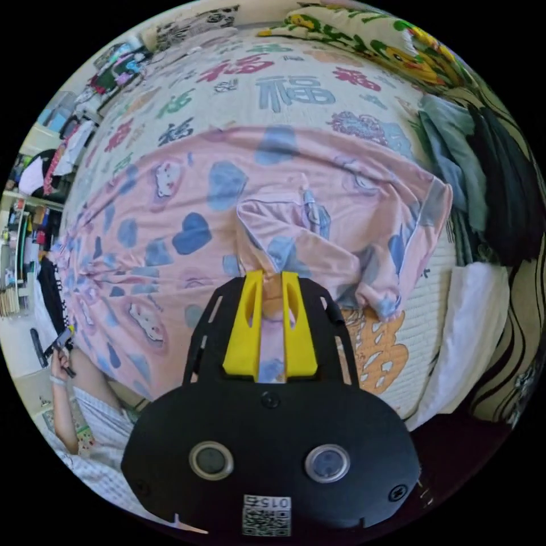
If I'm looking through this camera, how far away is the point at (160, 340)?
Approximately 7 inches
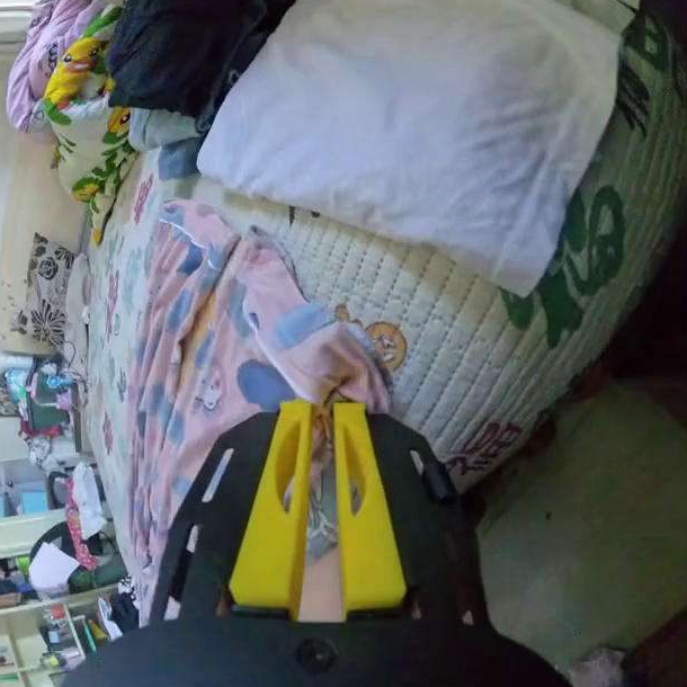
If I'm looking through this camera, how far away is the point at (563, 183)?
Approximately 4 inches
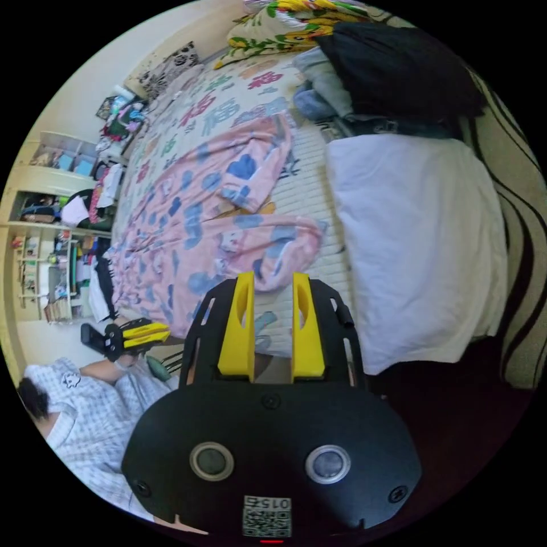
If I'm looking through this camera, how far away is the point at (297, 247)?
Approximately 8 inches
